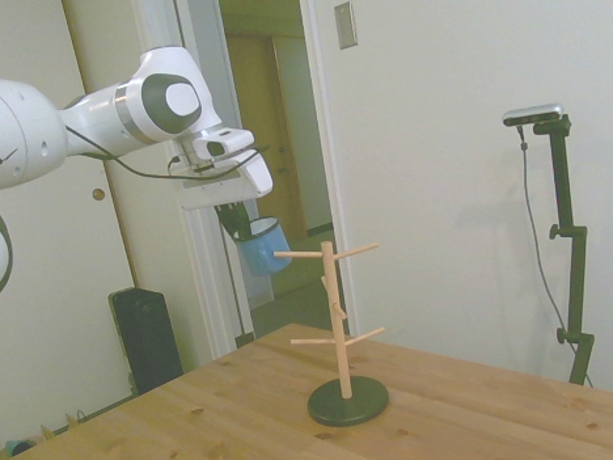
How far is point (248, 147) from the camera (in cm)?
83.9
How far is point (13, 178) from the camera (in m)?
0.52
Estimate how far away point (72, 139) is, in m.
0.71
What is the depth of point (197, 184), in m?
0.89
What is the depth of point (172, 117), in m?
0.73
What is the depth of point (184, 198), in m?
0.92
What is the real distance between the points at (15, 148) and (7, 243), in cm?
11.5
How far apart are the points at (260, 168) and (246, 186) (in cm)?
3.7
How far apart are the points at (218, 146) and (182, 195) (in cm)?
16.0
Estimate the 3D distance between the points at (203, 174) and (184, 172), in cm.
4.1
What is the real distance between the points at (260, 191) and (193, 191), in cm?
14.8
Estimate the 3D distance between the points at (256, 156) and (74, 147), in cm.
25.4
